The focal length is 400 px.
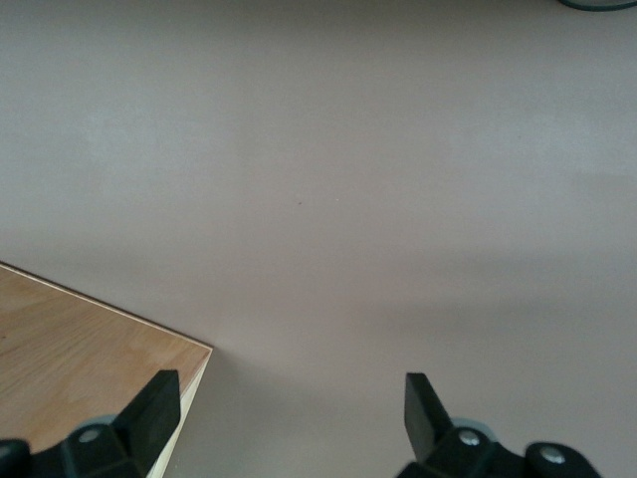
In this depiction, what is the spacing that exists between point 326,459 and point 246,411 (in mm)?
153

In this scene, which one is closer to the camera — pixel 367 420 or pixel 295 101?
pixel 295 101

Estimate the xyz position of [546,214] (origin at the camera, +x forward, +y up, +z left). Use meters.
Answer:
(0.564, 0.031, -0.316)

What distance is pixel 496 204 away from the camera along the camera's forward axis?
0.561m

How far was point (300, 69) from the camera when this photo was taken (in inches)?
20.83

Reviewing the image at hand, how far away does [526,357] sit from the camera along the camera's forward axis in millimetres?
608

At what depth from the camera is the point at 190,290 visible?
59.2 cm

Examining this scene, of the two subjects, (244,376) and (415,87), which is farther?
(244,376)

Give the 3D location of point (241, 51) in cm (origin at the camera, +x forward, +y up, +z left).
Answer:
(52.5, 24.5, 11.0)

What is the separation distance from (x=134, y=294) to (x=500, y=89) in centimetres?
59.5

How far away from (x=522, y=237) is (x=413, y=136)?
21.4 cm

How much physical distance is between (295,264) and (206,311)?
0.154 metres

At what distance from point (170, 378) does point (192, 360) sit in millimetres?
493

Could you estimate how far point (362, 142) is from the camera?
547 millimetres

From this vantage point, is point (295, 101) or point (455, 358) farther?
point (455, 358)

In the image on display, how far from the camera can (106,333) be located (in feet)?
1.810

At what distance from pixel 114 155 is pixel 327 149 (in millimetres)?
299

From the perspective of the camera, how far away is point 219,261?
1.910 ft

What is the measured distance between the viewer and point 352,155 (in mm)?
551

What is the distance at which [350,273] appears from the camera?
0.583 m

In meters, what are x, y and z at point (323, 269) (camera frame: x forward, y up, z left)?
(0.583, -0.049, 0.001)
